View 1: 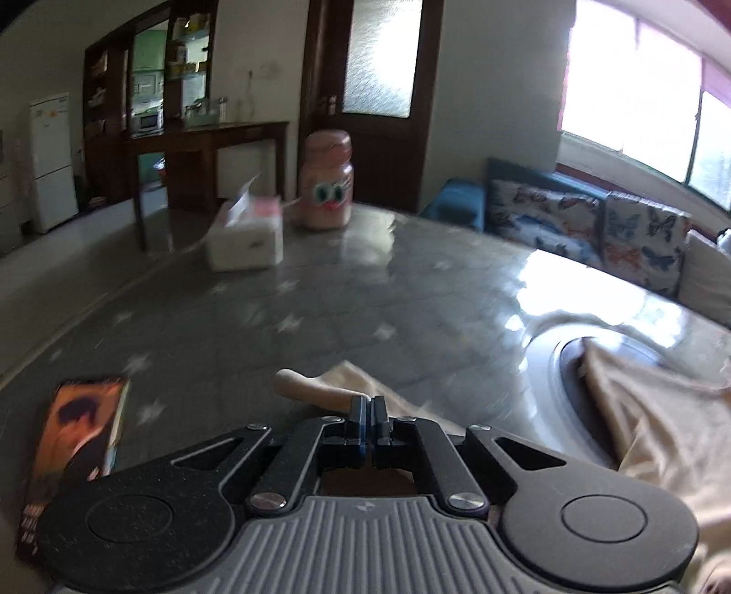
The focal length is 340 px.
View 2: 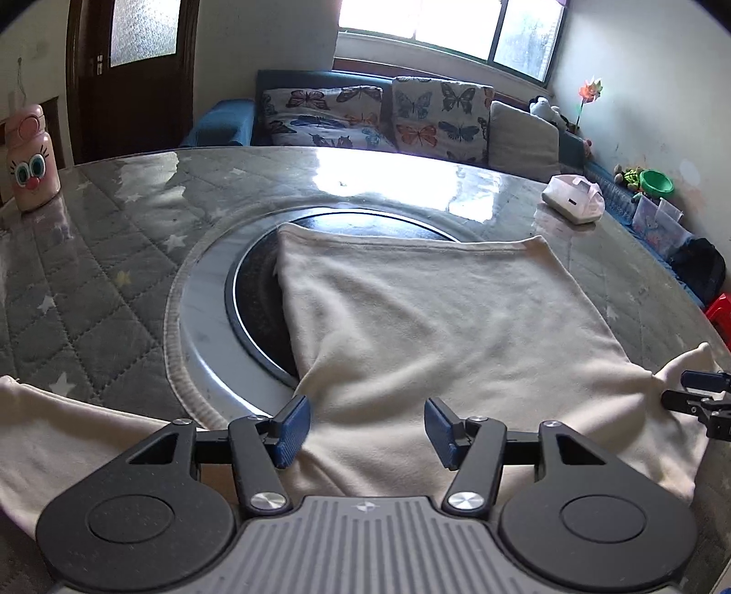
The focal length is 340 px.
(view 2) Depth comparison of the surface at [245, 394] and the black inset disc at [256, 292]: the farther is the black inset disc at [256, 292].
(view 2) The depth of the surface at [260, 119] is 140 cm.
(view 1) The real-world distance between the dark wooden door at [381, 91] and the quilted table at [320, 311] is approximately 232 cm.
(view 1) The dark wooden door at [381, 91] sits 199 cm from the camera.
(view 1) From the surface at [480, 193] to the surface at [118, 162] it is 354 cm.
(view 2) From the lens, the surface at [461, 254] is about 32 cm away.
